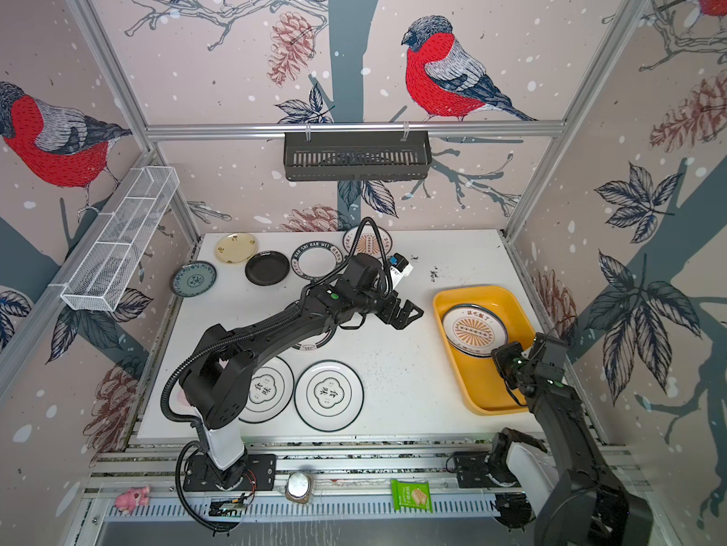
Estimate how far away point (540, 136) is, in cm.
97.6
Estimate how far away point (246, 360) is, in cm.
45.7
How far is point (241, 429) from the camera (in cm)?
79.9
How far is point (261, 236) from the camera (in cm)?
123.4
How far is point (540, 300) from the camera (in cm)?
109.6
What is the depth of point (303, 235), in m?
1.265
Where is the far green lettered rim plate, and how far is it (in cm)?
(312, 260), 114.1 cm
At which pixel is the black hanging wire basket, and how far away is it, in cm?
(307, 156), 95.5 cm
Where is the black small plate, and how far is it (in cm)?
(264, 268), 111.4 cm
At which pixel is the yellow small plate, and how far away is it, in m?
(231, 247), 1.186 m
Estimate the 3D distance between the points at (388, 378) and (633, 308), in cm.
58.3
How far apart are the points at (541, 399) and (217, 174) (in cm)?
104.3
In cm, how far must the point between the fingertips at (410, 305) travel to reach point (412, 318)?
6.4
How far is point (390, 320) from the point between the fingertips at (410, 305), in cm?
11.0
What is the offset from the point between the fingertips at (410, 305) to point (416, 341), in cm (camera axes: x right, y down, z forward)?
5.2, 12.4, 15.1
